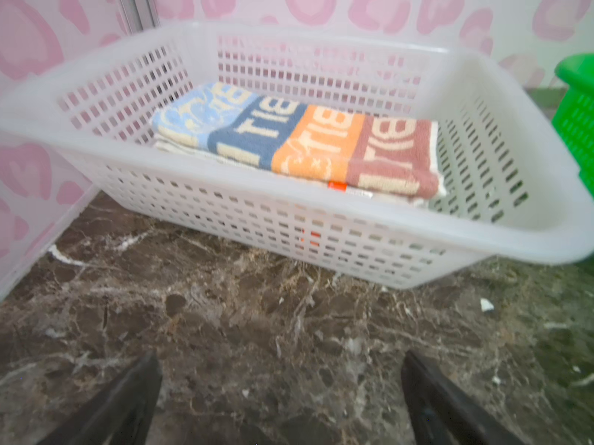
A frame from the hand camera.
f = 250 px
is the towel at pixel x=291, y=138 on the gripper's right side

Yes.

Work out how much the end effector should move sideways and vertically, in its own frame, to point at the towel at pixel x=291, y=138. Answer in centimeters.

right: 1.5; up: 4.8

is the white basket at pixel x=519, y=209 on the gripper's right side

Yes.

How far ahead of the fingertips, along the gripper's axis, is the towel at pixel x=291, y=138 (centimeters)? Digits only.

18.5

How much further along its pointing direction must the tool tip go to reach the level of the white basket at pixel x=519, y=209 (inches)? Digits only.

2.3

